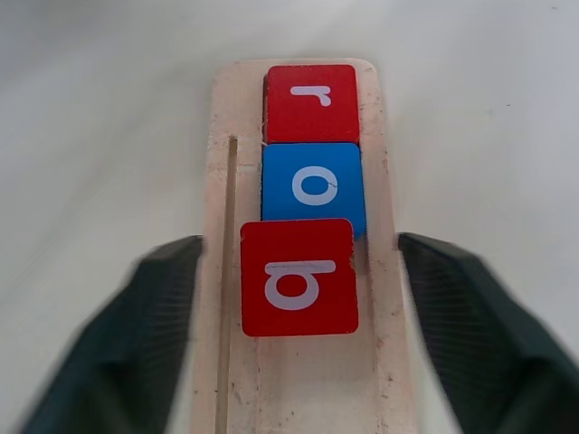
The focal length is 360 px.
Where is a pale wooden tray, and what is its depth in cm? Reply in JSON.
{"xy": [317, 384], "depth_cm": 10.0}
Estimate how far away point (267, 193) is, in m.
0.109
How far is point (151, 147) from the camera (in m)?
0.130
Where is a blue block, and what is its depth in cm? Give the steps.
Location: (312, 180)
Opposite edges: (262, 190), (363, 190)
Span in pixels = 363 - 262 = 101 px
Real span ≈ 3.0 cm
Depth = focal length · real span / span in pixels = 360 · 3.0 / 101 = 10.7 cm
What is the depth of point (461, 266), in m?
0.073
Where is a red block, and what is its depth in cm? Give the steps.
Location: (298, 275)
Opposite edges: (296, 221), (300, 335)
Span in pixels = √((300 - 296)² + (335 - 221)²) = 114 px
Real span ≈ 3.0 cm
Depth = focal length · real span / span in pixels = 360 · 3.0 / 114 = 9.5 cm
